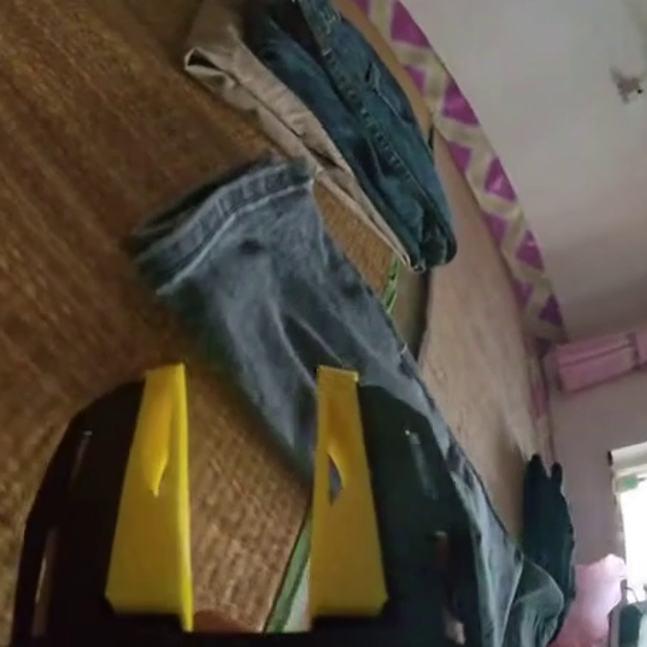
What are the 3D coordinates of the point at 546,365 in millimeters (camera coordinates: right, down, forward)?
(1190, 193, 1965)

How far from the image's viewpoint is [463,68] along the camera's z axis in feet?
4.88

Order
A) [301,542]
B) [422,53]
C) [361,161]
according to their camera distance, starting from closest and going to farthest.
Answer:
[301,542] → [361,161] → [422,53]

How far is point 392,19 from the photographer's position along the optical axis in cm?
141.7

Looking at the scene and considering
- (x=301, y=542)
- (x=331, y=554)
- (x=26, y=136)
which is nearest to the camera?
(x=331, y=554)

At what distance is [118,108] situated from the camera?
215 mm

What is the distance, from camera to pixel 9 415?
118 millimetres

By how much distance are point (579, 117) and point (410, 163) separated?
5.303 feet

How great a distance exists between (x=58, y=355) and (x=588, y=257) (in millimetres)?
2233

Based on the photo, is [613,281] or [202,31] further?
[613,281]

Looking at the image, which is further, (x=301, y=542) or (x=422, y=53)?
(x=422, y=53)

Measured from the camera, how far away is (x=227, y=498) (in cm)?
19.4

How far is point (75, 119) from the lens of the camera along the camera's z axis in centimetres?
18.5

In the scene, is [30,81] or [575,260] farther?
[575,260]

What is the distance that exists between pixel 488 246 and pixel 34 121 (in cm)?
159.9

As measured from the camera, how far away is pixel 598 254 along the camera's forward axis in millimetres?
1774

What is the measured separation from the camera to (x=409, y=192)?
0.47 m

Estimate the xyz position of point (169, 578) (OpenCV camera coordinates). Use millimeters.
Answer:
(-26, 44, 57)

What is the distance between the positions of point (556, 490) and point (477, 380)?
1.336ft

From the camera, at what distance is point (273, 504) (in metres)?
0.22

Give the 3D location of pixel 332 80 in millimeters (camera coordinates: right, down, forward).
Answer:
(16, -240, 360)

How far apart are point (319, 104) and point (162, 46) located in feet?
0.49

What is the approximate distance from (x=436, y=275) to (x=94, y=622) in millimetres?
678
